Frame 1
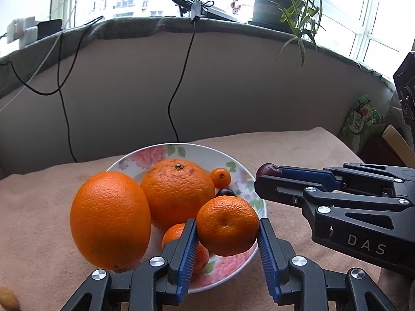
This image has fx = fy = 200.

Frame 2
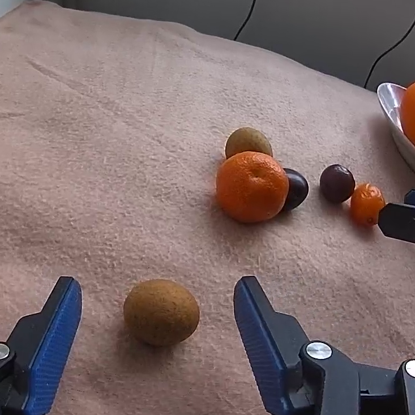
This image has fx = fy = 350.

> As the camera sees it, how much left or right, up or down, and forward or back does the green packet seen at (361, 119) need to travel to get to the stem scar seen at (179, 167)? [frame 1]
57 centimetres left / 20 centimetres down / 46 centimetres back
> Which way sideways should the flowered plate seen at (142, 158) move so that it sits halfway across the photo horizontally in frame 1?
right
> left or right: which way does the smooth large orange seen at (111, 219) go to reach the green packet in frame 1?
right
